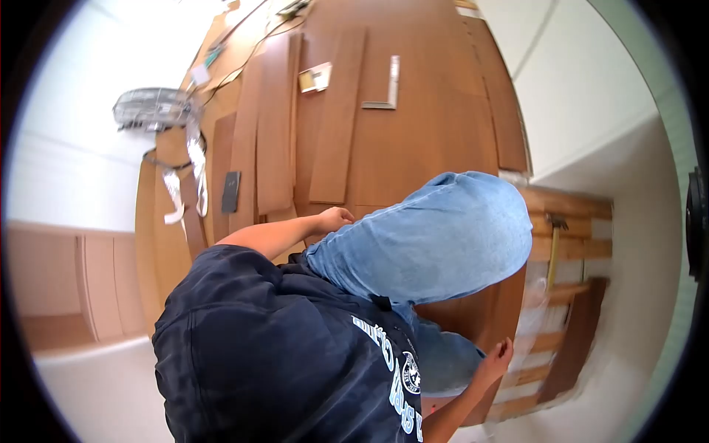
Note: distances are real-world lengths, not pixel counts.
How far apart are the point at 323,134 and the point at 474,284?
72.6 cm

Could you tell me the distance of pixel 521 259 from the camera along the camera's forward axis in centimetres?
20.4

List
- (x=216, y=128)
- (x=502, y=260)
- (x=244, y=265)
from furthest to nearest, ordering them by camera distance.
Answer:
1. (x=216, y=128)
2. (x=244, y=265)
3. (x=502, y=260)

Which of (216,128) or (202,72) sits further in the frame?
(202,72)

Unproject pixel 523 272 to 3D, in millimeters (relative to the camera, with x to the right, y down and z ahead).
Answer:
(596, 175, 651)

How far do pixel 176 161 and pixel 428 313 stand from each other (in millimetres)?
1514

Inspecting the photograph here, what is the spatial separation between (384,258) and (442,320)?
56.8 centimetres

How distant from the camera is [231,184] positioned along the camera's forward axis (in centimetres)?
79.0

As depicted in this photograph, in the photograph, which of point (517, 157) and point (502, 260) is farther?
point (517, 157)

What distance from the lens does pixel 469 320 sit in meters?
0.680

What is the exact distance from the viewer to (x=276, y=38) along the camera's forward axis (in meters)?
0.843

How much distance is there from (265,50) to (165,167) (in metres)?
0.802

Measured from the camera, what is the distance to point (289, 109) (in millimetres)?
805

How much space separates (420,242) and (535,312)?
0.778 metres

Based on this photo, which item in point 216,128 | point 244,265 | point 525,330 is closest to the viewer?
point 244,265

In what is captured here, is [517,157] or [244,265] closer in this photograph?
[244,265]

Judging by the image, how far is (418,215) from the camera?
276mm

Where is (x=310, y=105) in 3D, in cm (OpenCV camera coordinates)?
(-18.8, -47.5, 81.7)

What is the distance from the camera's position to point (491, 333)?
65.1cm

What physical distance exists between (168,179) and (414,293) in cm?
128.9

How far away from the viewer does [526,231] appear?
199mm

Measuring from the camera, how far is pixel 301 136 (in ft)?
2.636

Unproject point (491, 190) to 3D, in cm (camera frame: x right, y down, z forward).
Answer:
(15.0, -3.8, 22.3)
